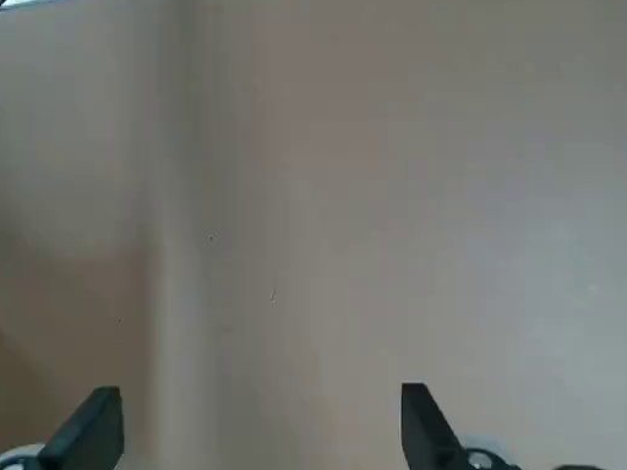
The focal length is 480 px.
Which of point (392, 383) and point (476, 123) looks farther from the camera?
point (392, 383)

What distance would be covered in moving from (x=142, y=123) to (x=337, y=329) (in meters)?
0.334

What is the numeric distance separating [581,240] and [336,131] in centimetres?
30.4

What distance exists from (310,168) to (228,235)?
0.124 meters

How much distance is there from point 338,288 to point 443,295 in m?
0.122

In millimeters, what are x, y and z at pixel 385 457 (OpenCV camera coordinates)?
(86, 268, 582)

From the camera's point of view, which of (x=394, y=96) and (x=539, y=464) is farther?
(x=539, y=464)

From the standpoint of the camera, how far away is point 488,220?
1.798ft

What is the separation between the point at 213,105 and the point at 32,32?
234 millimetres

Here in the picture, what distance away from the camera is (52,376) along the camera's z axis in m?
0.581

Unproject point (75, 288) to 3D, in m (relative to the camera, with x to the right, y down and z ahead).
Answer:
(-0.292, 0.065, 0.568)

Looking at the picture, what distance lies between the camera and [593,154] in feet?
1.763

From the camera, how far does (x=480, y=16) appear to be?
20.57 inches

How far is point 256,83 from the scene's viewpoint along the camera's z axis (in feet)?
1.757

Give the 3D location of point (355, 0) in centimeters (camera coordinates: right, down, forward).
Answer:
(4.7, -26.2, 52.3)

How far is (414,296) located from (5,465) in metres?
0.500

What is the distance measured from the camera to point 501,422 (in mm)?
574

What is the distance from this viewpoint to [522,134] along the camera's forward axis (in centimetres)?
53.6

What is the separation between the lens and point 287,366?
572 mm

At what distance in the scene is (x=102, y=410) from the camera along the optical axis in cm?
12.4
